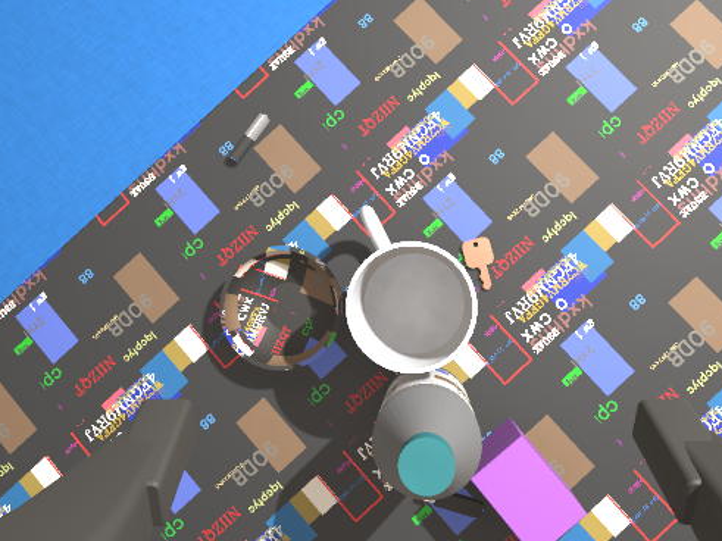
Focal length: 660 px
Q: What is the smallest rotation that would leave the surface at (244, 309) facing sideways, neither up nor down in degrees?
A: 52°
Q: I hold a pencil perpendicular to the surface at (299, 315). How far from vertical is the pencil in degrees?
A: 1°
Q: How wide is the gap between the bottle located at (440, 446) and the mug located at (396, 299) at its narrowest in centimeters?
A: 0.6 cm
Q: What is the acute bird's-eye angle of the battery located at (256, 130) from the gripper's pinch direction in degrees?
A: 54°
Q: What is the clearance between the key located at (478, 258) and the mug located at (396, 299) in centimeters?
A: 0.9 cm
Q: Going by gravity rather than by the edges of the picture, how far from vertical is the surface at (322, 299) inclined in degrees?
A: 57°
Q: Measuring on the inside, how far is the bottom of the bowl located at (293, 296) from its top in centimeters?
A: 2.8 cm
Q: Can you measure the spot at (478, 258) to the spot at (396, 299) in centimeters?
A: 7.3 cm
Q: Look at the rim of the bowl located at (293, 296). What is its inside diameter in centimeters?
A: 8.8 cm
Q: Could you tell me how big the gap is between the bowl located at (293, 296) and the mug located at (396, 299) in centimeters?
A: 1.1 cm
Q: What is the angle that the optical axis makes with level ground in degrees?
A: 84°
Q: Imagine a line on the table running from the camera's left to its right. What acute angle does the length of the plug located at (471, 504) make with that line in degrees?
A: 15°
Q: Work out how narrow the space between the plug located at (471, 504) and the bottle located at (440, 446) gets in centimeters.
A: 2.6 cm
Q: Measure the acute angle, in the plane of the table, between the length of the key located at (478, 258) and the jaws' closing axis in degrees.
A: 76°
